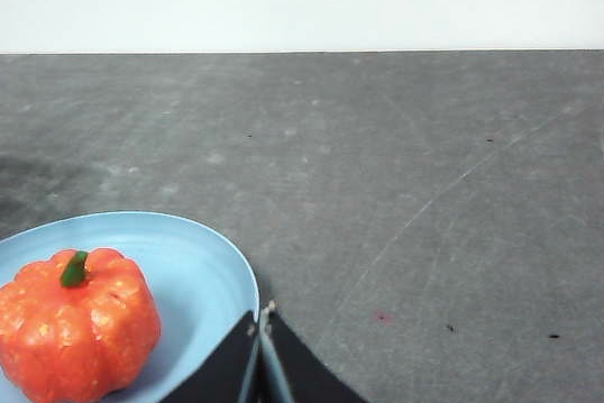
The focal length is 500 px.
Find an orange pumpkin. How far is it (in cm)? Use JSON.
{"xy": [75, 320], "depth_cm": 22.9}
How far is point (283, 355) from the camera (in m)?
0.101
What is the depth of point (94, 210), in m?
0.414
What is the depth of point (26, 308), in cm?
23.5
